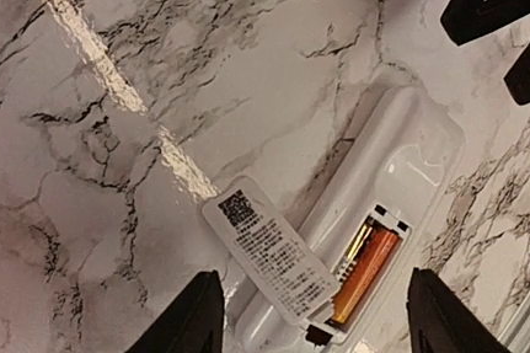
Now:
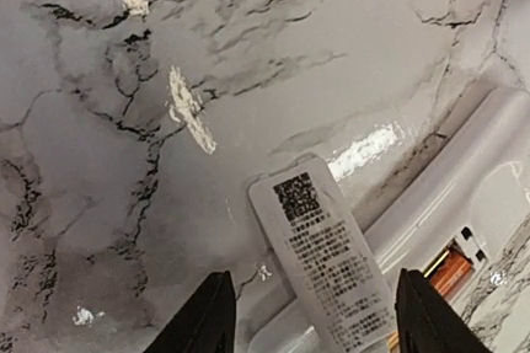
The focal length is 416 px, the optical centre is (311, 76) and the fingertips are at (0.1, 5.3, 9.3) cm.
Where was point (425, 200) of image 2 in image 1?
[339, 191]
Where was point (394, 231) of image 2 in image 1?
[319, 220]
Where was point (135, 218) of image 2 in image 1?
[128, 247]
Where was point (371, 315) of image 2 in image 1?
[312, 285]
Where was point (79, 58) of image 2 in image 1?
[65, 145]
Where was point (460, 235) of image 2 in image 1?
[375, 212]
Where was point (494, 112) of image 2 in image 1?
[384, 110]
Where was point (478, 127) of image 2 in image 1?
[373, 125]
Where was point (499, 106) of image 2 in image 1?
[388, 104]
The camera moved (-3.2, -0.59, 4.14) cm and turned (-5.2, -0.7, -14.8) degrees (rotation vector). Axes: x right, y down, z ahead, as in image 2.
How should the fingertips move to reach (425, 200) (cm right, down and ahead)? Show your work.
Match in image 1: (339, 191)
Lens distortion: small
Without the rotation = (339, 191) rotated by (5.2, 0.7, 14.8) degrees = (319, 156)
Shift in x = 319 - 425 = -106 px
Pixels from centre = 319 - 311 = 8 px
Depth = (focal length * move right - pixels from centre * move ahead) / shift = (416 * (-3.2) - 8 * 4.14) / (-106) = (-1331.2 - 33.12) / (-106) = -1364.32 / (-106) = 12.9 cm
Right of the camera: about 3.7 cm
Down from the camera: about 4.0 cm
Offset = (right, down, depth) - fingertips = (3.7, 4.0, 12.9) - (0.1, 5.3, 9.3) = (3.6, -1.3, 3.6) cm
Is that point where the fingertips would close? no
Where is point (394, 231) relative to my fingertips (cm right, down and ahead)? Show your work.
Match in image 1: (319, 220)
Lens distortion: large, but it mostly cancels out here
Without the rotation = (319, 220) rotated by (5.2, 0.7, 14.8) degrees = (292, 177)
Shift in x = 292 - 394 = -102 px
Pixels from centre = 292 - 311 = -19 px
Depth = (focal length * move right - pixels from centre * move ahead) / shift = (416 * (-3.2) - (-19) * 4.14) / (-102) = (-1331.2 - (-78.66)) / (-102) = -1252.54 / (-102) = 12.3 cm
Right of the camera: about 2.6 cm
Down from the camera: about 4.9 cm
Offset = (right, down, depth) - fingertips = (2.6, 4.9, 12.3) - (0.1, 5.3, 9.3) = (2.5, -0.4, 3.0) cm
Is that point where the fingertips would close? no
